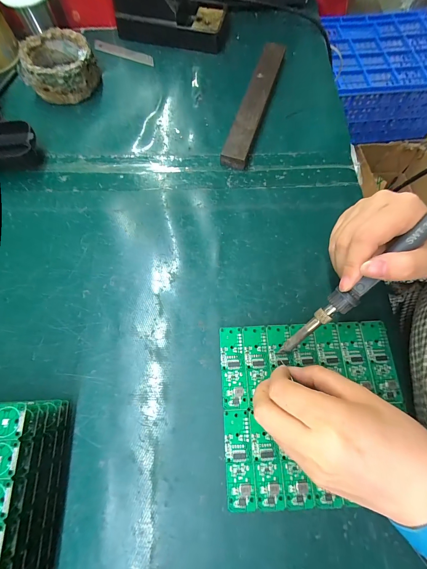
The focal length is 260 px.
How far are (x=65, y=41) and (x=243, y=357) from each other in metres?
0.45

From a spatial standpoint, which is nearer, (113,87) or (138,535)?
(138,535)

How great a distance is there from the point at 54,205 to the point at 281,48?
0.37 meters

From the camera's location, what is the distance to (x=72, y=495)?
0.681 ft

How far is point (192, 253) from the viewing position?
279 mm

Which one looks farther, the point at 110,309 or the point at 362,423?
the point at 110,309

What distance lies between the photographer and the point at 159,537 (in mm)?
199

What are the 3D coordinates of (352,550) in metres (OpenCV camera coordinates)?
(0.104, 0.198, 0.196)

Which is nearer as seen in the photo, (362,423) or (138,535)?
(362,423)

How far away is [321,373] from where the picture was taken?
0.20 metres

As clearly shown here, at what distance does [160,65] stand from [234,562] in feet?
1.81

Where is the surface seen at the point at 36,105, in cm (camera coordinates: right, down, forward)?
(-23.0, -23.2, 34.1)

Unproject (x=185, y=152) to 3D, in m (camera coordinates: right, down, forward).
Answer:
(-0.034, -0.163, 0.323)

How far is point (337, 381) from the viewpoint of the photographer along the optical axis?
19.0cm

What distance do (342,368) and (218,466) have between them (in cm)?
13.3

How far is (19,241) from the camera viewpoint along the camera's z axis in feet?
0.92

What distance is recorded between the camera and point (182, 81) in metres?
0.36

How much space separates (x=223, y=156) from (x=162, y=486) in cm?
32.9

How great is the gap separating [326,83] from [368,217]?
0.32 metres

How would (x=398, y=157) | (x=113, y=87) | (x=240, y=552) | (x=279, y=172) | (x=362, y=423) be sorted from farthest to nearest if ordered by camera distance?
(x=398, y=157), (x=113, y=87), (x=279, y=172), (x=240, y=552), (x=362, y=423)

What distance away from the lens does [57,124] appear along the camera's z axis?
1.093 ft

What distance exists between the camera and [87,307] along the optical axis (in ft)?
0.85

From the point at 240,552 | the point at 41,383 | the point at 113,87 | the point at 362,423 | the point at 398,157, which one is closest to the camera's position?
the point at 362,423
